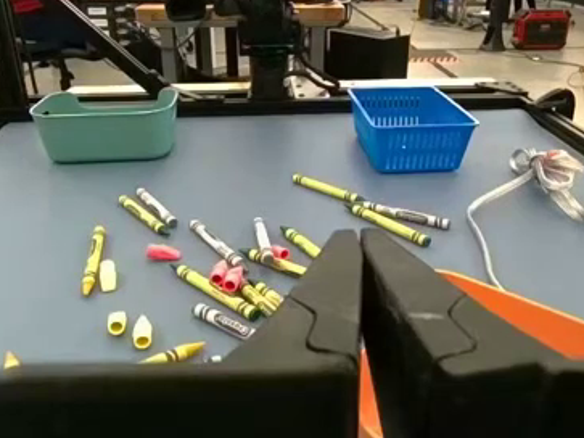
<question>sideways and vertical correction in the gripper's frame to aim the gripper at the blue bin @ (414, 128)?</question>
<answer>9.6cm right; 8.3cm down</answer>
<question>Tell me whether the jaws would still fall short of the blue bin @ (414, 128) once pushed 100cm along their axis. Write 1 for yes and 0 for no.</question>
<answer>0</answer>
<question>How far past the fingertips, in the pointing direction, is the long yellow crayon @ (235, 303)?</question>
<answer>20.1cm</answer>
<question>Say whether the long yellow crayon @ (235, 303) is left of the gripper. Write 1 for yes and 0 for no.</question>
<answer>1</answer>
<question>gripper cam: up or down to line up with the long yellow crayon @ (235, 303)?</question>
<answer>Down</answer>
